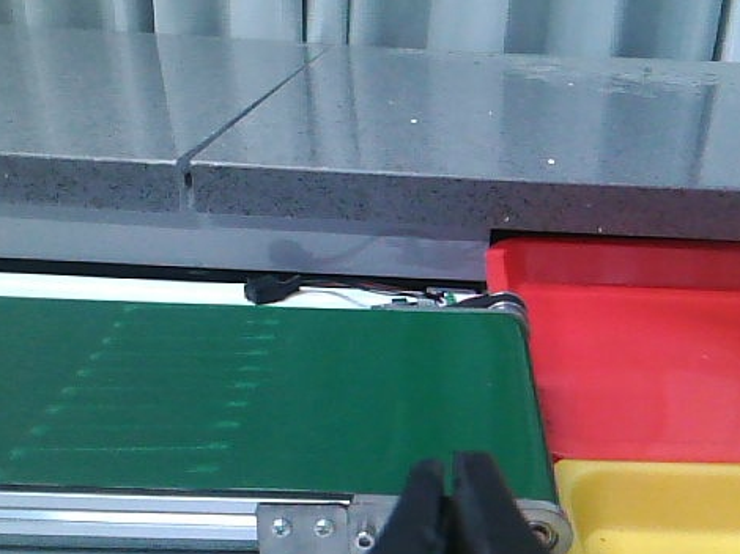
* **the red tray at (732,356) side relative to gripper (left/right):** right
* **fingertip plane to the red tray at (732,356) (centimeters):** 37
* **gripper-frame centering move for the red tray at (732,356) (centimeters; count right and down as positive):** (18, 14)
